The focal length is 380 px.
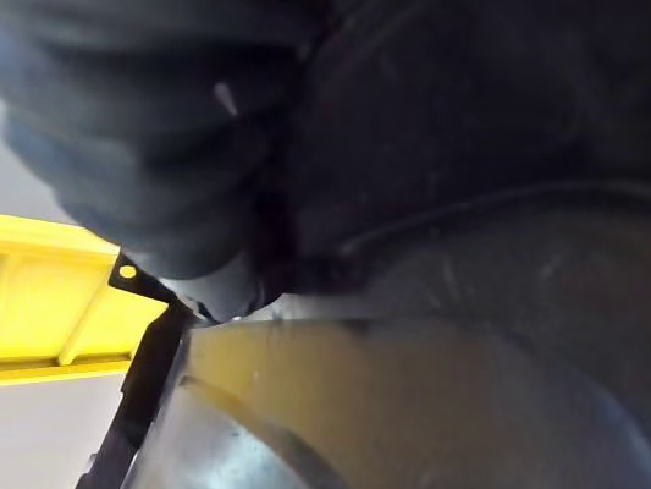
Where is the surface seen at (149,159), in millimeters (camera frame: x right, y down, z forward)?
(-29, -14, 63)

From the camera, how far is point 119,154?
6.1 centimetres

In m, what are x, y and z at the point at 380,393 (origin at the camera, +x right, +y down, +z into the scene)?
(0.010, 0.027, 0.068)

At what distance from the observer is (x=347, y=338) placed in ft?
0.248

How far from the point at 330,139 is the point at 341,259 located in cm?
2.3

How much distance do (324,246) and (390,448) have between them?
40 mm

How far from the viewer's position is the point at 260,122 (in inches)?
2.73

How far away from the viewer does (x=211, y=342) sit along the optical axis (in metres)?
0.106

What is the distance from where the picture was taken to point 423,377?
6.5cm

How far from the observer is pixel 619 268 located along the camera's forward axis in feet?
0.180

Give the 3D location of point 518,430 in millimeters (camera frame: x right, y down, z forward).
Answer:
(28, 27, 55)

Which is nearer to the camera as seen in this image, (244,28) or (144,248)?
(244,28)

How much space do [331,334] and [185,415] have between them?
0.058 meters

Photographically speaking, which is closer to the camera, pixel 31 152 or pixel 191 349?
pixel 31 152

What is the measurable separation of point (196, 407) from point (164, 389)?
4.1 cm

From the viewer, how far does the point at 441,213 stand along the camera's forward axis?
0.228 ft

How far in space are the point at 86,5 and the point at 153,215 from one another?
0.032m

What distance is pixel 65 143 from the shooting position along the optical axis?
0.062 m

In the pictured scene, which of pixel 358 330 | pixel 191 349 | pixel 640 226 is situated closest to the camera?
pixel 640 226

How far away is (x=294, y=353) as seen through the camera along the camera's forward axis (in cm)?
8.3

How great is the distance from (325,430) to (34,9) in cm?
7.9

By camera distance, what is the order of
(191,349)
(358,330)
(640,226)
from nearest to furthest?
(640,226), (358,330), (191,349)

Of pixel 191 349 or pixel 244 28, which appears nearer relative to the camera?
pixel 244 28
